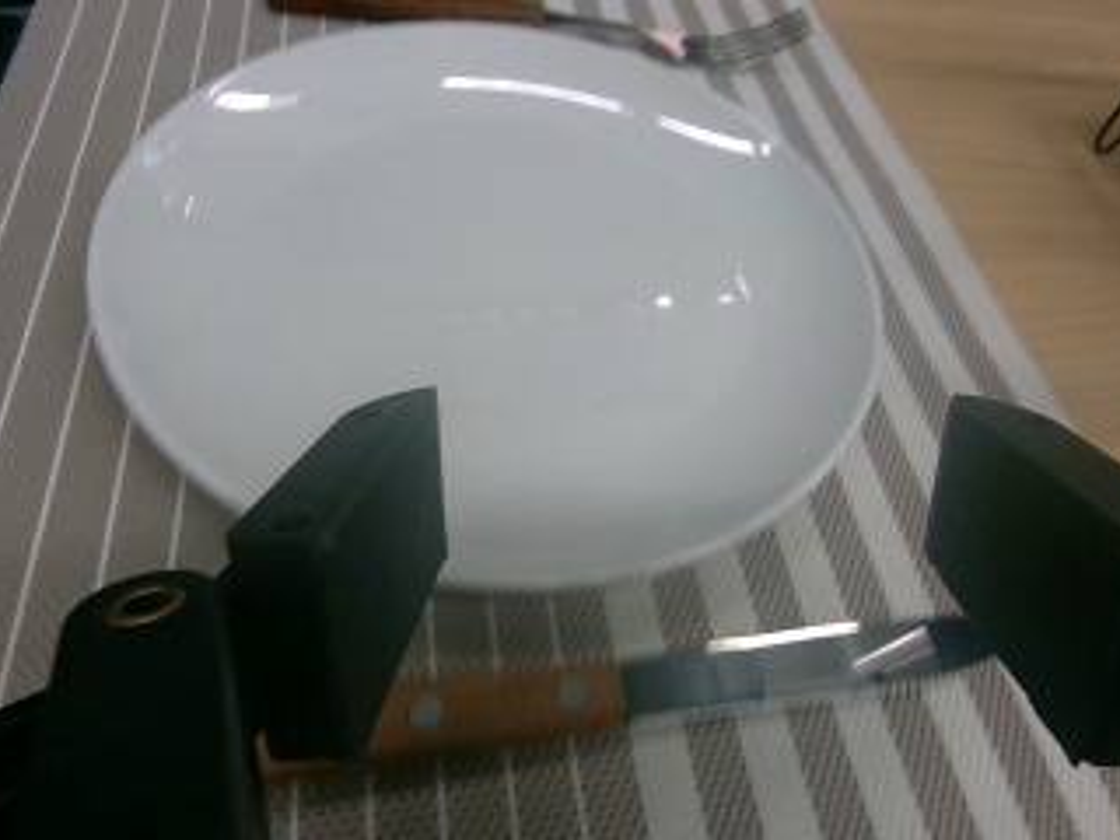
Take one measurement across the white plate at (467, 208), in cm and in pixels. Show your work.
Real span: about 19.4 cm
Opposite edges: (115, 185), (859, 420)
Apparent span = sqrt((859 - 115)^2 + (420 - 185)^2) = 780 px
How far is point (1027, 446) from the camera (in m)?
0.083
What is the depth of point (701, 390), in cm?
20.4
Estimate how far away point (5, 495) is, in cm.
15.7
